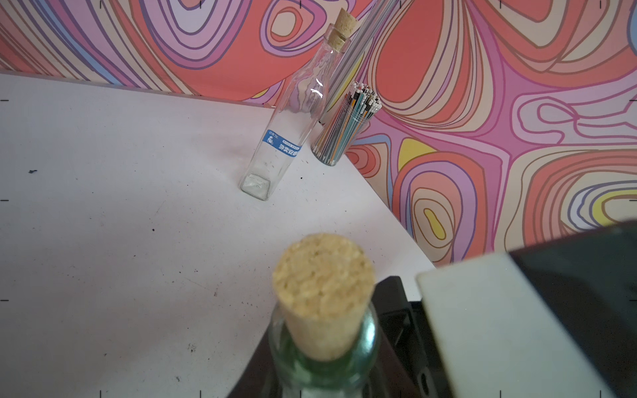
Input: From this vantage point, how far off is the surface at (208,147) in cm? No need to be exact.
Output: 39 cm
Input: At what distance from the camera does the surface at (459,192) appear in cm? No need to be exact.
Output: 59 cm
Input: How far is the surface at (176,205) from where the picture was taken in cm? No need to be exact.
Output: 30 cm
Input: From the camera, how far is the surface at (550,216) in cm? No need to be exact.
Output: 50 cm
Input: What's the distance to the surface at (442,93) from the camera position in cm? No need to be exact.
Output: 58 cm
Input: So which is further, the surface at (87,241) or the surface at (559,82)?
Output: the surface at (559,82)
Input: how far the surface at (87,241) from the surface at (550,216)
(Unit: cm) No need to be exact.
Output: 79 cm
